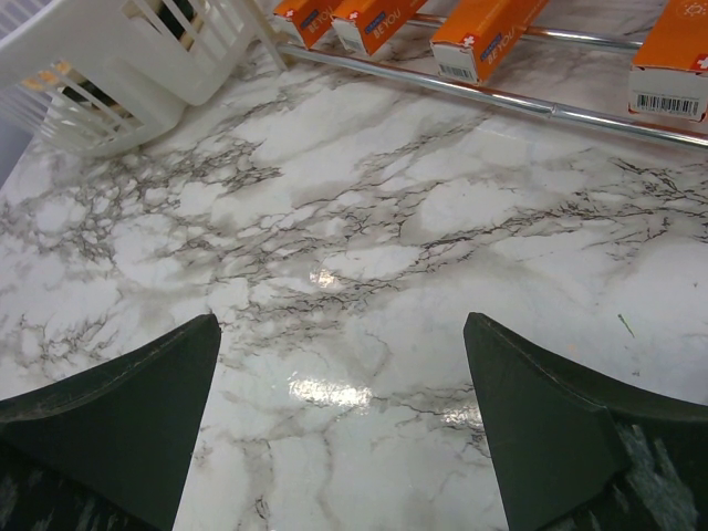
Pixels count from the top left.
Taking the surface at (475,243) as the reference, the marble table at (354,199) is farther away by 6.0 cm.
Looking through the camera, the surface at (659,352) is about 21.0 cm away.
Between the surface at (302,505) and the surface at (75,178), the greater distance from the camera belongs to the surface at (75,178).
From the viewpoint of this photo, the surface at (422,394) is 25.1 cm away.
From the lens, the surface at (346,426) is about 26.1 cm away.
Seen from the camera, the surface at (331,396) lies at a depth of 27.4 cm.
